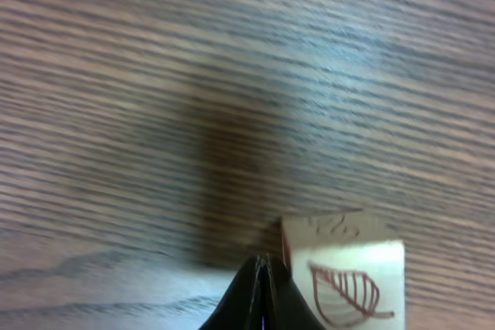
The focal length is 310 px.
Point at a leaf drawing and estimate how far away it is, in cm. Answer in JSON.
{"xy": [346, 291], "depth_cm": 8.4}
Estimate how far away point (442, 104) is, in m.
0.105
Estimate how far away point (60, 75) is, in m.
0.100
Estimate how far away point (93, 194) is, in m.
0.106
